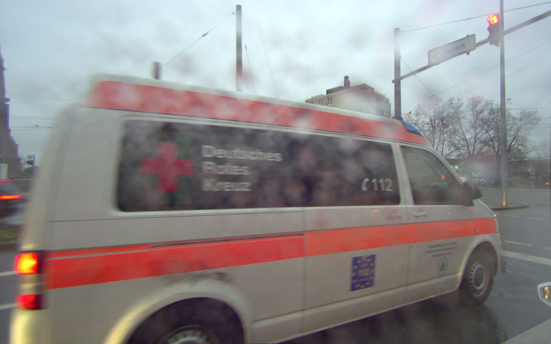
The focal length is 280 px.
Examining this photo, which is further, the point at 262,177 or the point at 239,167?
the point at 262,177

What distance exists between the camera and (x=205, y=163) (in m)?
1.61

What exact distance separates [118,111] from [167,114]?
34cm

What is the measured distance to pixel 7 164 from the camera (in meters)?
1.39

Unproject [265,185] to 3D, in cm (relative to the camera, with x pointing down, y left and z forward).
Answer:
(9, 9, 210)

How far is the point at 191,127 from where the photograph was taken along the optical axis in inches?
69.8

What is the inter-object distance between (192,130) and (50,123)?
76 cm

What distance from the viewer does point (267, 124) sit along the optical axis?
85.3 inches

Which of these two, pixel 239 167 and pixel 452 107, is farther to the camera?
pixel 452 107

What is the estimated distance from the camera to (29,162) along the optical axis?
151 cm

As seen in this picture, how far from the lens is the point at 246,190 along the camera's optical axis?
194cm

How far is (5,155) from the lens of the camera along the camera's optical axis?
1.43 m

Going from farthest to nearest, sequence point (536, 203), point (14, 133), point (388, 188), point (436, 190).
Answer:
point (536, 203)
point (436, 190)
point (388, 188)
point (14, 133)

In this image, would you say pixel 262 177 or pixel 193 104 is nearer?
pixel 193 104

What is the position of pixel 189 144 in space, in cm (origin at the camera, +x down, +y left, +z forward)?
(-17, 54, 174)

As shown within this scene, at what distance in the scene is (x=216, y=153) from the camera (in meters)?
1.73

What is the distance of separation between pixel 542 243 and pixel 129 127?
8.43 metres

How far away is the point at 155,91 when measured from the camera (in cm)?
170

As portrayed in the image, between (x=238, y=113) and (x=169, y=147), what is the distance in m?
0.58

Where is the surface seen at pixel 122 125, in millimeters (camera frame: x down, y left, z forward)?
(-280, 938, 1711)

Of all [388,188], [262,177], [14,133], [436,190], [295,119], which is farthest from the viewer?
[436,190]

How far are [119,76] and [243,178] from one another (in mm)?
978

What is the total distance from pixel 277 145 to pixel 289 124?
0.23 meters
